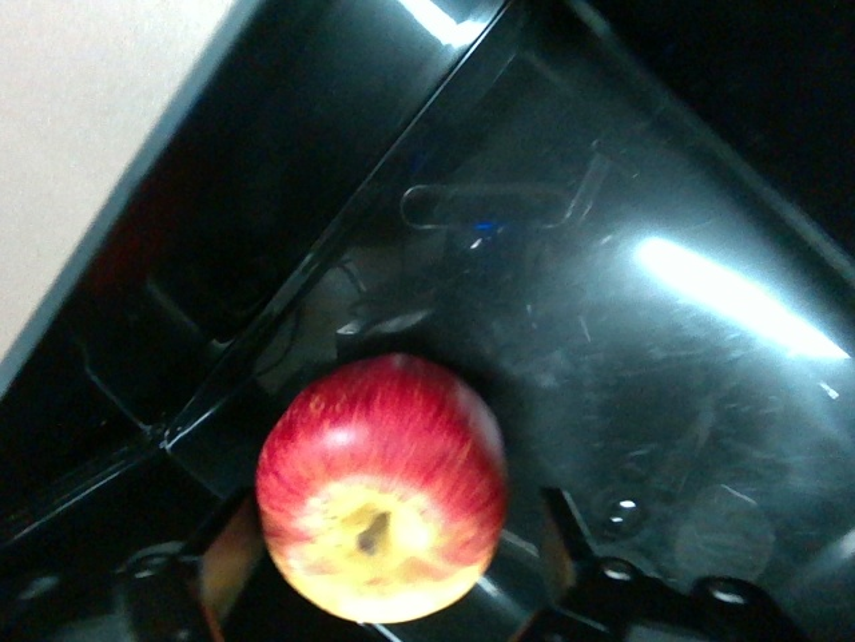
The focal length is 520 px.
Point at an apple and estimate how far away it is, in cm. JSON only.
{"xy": [381, 478], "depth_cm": 11.7}
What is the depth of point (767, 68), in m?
0.124
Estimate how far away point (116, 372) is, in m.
0.192
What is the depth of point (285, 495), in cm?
12.4
